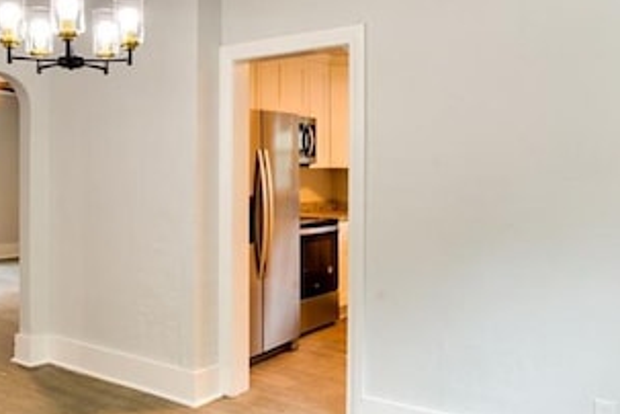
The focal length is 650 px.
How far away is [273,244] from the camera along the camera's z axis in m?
4.70

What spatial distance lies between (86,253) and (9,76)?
1.35 metres

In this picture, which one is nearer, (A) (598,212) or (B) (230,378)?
(A) (598,212)

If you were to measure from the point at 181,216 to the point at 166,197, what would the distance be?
0.53 ft

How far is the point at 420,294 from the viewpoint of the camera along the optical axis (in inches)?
135

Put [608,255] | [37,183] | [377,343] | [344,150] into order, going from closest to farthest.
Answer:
1. [608,255]
2. [377,343]
3. [37,183]
4. [344,150]

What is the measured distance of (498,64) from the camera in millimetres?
3173

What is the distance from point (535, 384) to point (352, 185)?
1265 mm

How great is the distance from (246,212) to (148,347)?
1.08 m

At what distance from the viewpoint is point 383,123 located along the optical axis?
11.4 ft

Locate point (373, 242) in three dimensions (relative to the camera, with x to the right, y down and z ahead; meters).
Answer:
(0.32, 0.18, 3.52)

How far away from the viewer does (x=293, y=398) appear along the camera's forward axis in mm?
4112

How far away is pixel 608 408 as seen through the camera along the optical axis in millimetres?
3019

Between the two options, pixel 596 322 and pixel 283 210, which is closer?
pixel 596 322

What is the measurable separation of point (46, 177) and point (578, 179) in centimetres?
345

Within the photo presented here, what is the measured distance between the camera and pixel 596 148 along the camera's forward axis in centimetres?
299

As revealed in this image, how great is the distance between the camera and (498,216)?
3211 millimetres

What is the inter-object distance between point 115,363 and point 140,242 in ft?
2.77

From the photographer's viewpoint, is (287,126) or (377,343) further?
(287,126)

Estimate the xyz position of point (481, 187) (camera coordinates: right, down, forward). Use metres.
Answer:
(0.80, -0.10, 3.24)

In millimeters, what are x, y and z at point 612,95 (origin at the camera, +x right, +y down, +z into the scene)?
(1266, -484, 2938)

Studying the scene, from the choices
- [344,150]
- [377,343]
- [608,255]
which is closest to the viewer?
[608,255]

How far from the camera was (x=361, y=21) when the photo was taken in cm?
351
